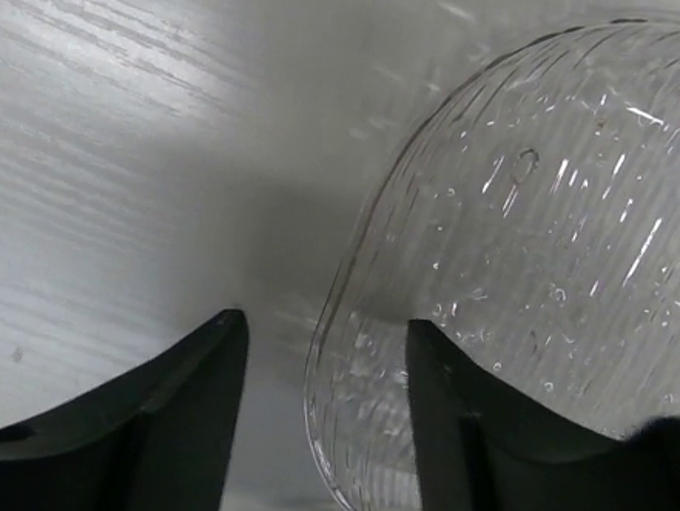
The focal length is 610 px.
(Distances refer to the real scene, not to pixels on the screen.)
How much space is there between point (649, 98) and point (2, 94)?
147 millimetres

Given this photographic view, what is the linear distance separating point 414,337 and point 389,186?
0.119ft

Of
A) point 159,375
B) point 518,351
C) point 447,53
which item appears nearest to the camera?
point 159,375

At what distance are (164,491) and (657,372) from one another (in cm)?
14.1

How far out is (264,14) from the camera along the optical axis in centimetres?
12.9

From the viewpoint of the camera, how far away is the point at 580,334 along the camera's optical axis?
0.533 ft

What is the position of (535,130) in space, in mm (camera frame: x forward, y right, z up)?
(143, 47, 30)

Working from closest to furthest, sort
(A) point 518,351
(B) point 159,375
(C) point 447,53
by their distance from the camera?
1. (B) point 159,375
2. (C) point 447,53
3. (A) point 518,351

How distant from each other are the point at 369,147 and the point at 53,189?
0.072 metres

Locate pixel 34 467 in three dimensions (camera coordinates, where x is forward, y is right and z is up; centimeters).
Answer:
(5.3, -2.7, -1.8)

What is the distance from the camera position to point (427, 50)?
5.31 inches

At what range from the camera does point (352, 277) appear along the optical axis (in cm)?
15.0

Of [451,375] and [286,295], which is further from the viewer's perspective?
[286,295]

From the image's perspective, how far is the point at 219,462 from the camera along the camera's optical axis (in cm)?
12.7

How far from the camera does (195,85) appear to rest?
0.132 m

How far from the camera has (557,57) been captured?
13.8 centimetres

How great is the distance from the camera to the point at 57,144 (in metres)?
0.133

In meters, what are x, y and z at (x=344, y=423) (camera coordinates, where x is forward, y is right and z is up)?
(0.163, 0.001, -0.045)

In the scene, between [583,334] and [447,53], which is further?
[583,334]

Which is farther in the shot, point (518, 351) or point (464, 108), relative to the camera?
point (518, 351)

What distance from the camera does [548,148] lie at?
0.145 meters

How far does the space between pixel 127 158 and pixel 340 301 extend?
0.060 metres

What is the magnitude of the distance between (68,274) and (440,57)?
99 mm
